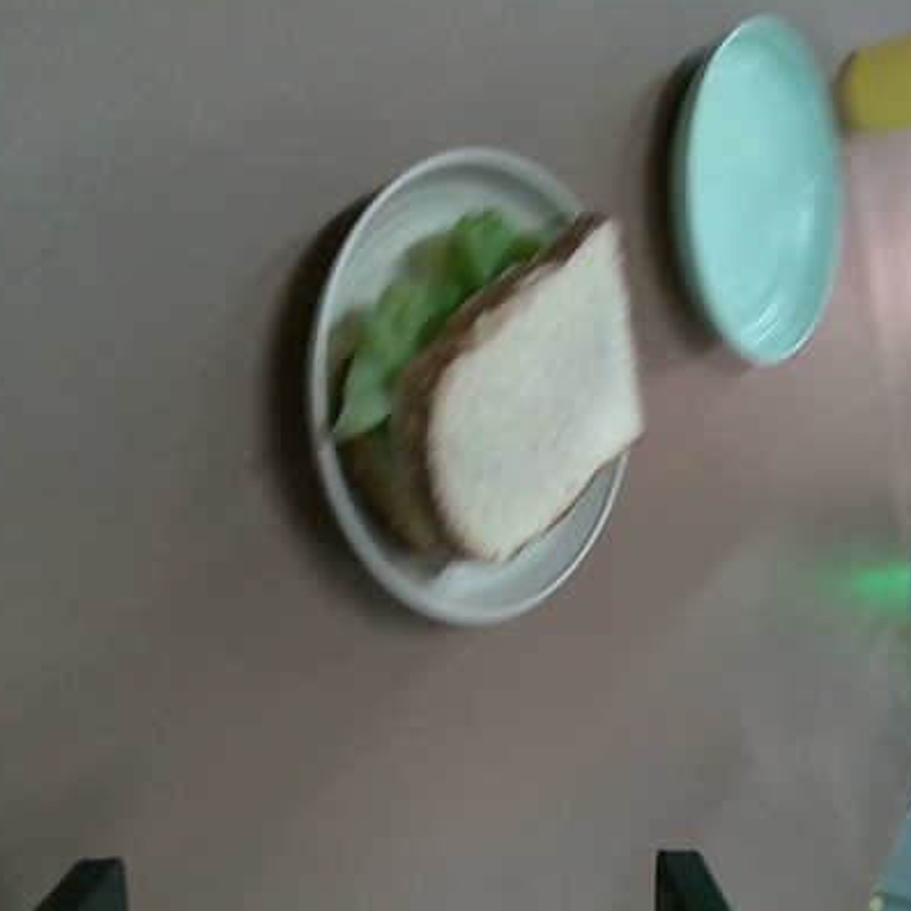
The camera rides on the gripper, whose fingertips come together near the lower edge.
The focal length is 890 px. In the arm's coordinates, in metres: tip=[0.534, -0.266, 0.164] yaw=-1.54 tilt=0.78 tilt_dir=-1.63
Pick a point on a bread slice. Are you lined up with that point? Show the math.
Bread slice: at (521, 403)
Spot straight below the gripper: (42, 674)
Gap right in the image ≈ 0.169 m
Gap up in the image ≈ 0.083 m
Image right, in the arm's axes = (cos(yaw), sin(yaw)) = (cos(-1.54), sin(-1.54)) = (0.031, -1.000)
Image up, in the arm's axes = (-sin(yaw), cos(yaw)) = (1.000, 0.031)
Move = gap right * image right + gap up * image up = 0.169 * (0.031, -1.000) + 0.083 * (1.000, 0.031) = (0.088, -0.166) m
New position = tip + move = (0.534, -0.266) + (0.088, -0.166) = (0.622, -0.432) m
Distance to move = sqrt(0.088^2 + (-0.166)^2) = 0.188 m
Lined up (within 0.02 m)? 0.188 >= 0.02, so no
